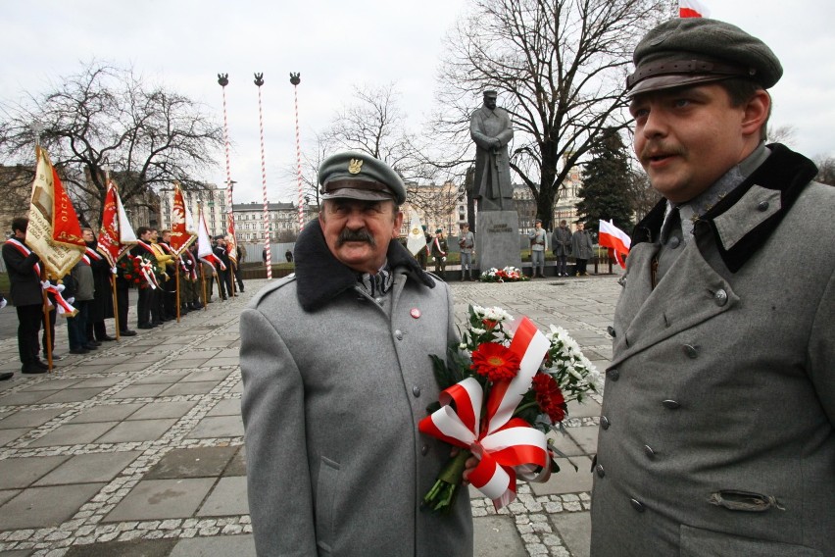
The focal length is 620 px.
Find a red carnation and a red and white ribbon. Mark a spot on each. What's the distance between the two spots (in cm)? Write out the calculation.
Red carnation: pixel (549, 397), depth: about 142.1 cm
Red and white ribbon: pixel (497, 422), depth: about 138.4 cm
Offset in the image plane: about 13.3 cm
Depth offset = 142.1 - 138.4 = 3.7 cm
Distance = sqrt(offset in the image plane^2 + depth offset^2) = sqrt(13.3^2 + 3.7^2) = 13.8 cm
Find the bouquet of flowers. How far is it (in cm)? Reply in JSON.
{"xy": [503, 404], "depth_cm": 137.2}
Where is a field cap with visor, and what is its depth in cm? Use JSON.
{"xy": [699, 57], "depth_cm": 110.6}
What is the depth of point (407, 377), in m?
1.36
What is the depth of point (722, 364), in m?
1.03
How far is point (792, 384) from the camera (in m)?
1.01
